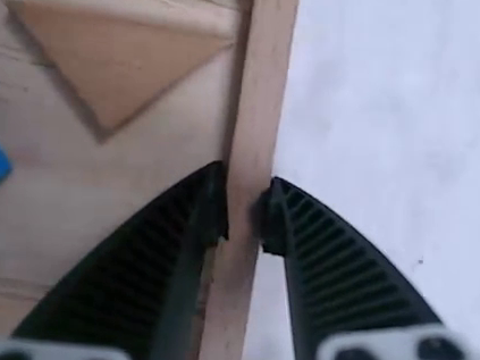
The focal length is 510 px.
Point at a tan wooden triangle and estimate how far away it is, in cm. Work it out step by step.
Location: (119, 61)
Opposite edges: (100, 125), (120, 18)
Span in the image = sqrt((120 - 100)**2 + (125 - 18)**2) = 109 px
Actual span ~ 2.8 cm
Distance from the camera = focal length * actual span / span in the image = 510 * 2.8 / 109 = 13.1 cm
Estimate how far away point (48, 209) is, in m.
0.139
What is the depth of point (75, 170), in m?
0.138
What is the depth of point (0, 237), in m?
0.139
